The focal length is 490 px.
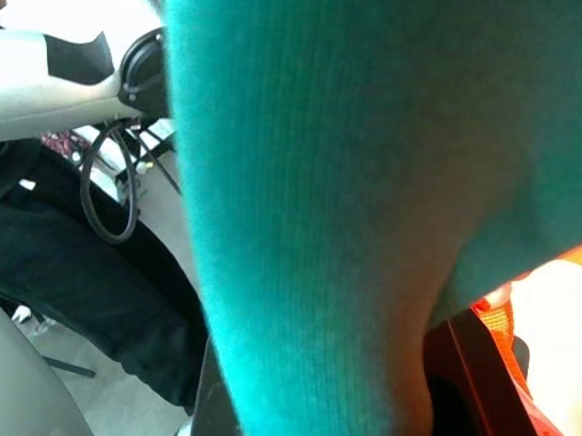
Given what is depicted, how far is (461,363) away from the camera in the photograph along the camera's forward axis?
65 millimetres

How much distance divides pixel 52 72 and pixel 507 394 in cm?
29.8

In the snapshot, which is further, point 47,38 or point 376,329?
point 47,38

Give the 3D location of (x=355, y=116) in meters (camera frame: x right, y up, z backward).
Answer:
(0.007, 0.010, -0.049)

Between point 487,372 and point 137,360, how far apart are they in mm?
895

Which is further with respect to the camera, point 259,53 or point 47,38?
point 47,38

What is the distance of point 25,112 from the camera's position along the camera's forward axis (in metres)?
0.28

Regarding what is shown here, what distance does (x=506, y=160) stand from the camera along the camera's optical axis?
58 millimetres

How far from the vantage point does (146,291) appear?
2.819 ft

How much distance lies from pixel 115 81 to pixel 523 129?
0.28 m

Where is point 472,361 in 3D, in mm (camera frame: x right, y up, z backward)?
(24, -19, -65)

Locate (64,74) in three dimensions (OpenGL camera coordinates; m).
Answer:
(-0.135, 0.086, -0.285)

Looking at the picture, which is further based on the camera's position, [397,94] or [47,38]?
[47,38]

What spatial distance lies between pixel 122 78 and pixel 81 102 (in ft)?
0.10

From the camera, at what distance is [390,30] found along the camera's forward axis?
0.05 m

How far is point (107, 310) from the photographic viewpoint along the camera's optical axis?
2.730 feet

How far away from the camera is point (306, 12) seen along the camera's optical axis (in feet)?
0.15

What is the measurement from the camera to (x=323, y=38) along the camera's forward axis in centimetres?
4.6

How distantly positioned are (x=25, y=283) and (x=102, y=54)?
601mm

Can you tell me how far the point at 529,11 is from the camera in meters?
0.05
